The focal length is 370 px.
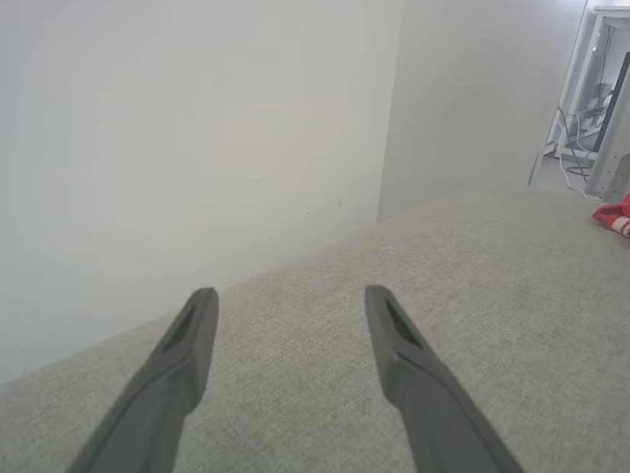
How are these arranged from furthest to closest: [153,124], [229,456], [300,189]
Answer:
1. [300,189]
2. [153,124]
3. [229,456]

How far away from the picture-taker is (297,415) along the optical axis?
0.17 meters

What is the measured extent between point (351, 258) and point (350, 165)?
288 mm

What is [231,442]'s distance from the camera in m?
0.15

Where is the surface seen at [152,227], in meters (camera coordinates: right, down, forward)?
(-0.162, -0.009, 0.362)

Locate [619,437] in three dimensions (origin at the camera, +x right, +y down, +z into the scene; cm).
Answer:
(12.6, 8.3, 15.2)

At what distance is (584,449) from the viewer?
148 millimetres

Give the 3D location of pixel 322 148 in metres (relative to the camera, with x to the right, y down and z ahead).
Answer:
(0.011, -0.118, 0.498)

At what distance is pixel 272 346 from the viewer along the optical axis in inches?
8.06

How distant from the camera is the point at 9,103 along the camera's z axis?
0.826ft

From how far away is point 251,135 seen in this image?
409mm

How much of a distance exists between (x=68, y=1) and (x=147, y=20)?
0.195 ft

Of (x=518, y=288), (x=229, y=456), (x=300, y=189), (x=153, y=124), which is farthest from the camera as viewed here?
(x=300, y=189)

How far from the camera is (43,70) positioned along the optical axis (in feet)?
0.85

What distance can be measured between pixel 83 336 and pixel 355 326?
0.931 feet

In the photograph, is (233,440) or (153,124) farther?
(153,124)

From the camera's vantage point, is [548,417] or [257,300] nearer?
[548,417]

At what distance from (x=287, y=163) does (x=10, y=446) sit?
0.37 metres

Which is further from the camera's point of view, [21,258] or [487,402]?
[21,258]

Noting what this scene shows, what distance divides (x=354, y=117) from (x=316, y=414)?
0.44 meters

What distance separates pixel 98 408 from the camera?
0.17m

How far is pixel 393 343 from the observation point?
81 mm

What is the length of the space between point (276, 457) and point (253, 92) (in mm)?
349
